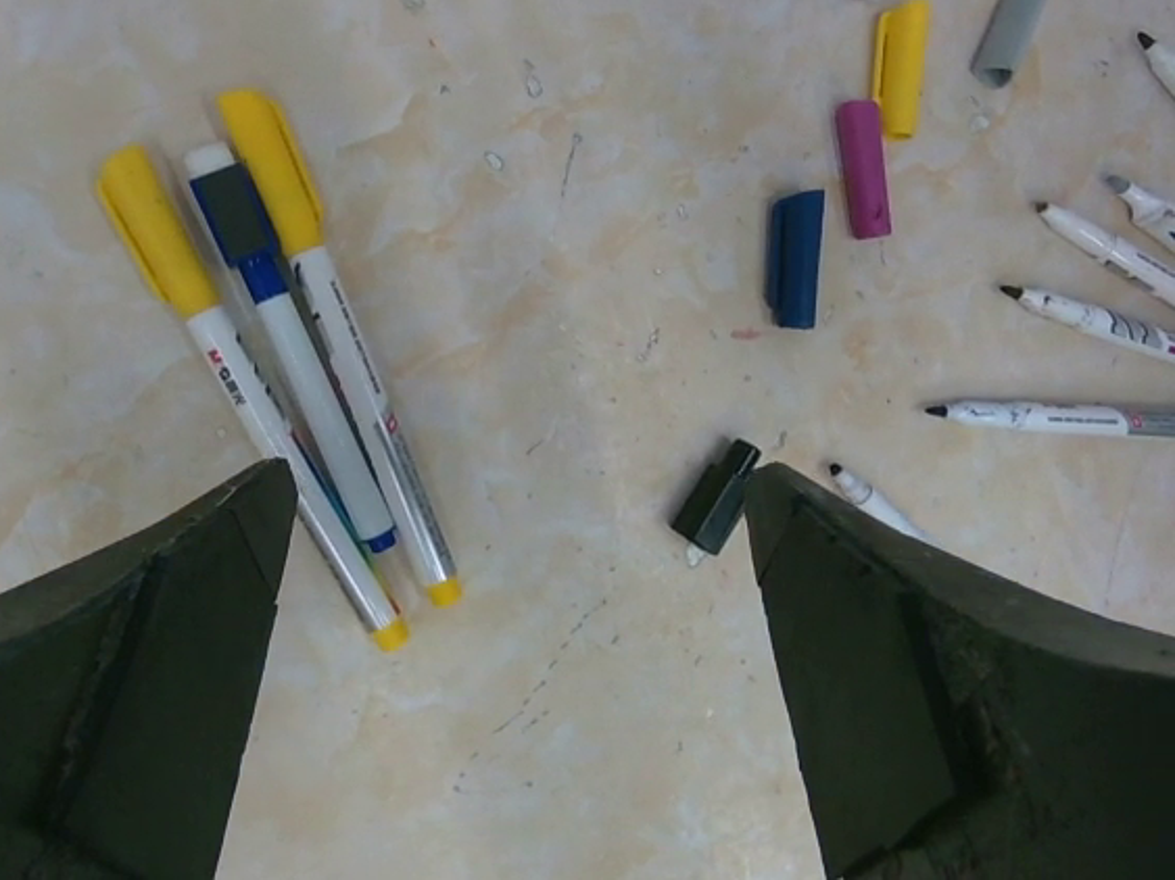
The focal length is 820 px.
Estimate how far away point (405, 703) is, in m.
0.224
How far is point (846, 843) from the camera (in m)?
0.105
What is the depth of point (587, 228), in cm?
23.3
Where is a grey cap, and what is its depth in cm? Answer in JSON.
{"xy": [1004, 44], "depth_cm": 26.0}
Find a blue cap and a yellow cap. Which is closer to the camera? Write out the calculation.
Blue cap: pixel (796, 217), depth ~ 24.1 cm
Yellow cap: pixel (134, 197), depth ~ 19.1 cm
Comparison: 19.1 < 24.1
Closer: yellow cap
